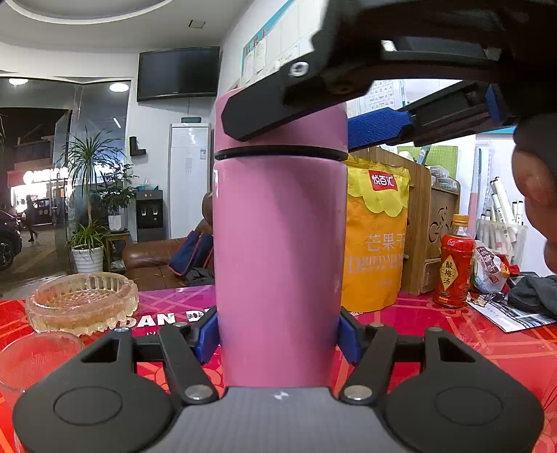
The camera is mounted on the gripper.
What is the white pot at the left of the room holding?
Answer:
The white pot is holding a green leafy plant.
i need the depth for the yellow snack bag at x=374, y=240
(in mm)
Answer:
413
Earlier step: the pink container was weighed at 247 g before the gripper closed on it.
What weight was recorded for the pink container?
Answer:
247 g
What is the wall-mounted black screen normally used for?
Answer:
Watching video or showing information
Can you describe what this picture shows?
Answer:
A black gripper is around a pink cylindrical container on a red table, with a yellow bag, a red bottle and other items nearby and an indoor room with plants behind.
